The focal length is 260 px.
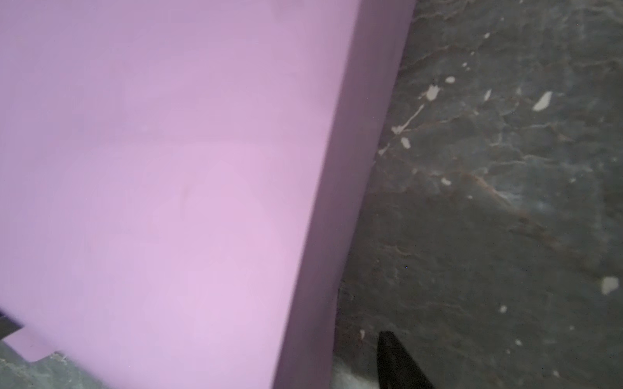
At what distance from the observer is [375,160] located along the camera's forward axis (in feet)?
0.359

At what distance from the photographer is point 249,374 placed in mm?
73

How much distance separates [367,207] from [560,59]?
8.3 centimetres

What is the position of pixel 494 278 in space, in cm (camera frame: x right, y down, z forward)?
(6.8, 3.0, 9.6)

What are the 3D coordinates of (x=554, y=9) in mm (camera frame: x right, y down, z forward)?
(85, -61, 89)

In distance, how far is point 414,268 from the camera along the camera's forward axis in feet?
0.344

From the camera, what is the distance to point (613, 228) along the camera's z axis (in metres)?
0.085

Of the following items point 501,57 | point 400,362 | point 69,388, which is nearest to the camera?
point 400,362

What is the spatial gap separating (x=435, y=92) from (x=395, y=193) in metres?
0.040

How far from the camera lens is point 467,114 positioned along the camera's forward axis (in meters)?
0.098

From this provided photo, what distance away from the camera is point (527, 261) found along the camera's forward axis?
93 mm

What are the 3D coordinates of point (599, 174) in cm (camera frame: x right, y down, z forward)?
(9.8, -0.7, 8.6)

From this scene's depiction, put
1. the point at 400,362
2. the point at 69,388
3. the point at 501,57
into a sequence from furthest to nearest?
the point at 69,388 → the point at 501,57 → the point at 400,362

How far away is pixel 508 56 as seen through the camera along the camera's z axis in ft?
0.308

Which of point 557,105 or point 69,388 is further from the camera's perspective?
point 69,388

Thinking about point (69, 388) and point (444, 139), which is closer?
point (444, 139)

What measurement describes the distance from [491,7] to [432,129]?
1.81 inches

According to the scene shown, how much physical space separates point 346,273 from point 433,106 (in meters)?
0.074

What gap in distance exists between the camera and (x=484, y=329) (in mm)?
97

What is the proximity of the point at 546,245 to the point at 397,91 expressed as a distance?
3.00 inches

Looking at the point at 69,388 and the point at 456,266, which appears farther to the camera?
the point at 69,388

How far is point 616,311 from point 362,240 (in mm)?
87

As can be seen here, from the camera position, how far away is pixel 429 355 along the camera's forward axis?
103 mm
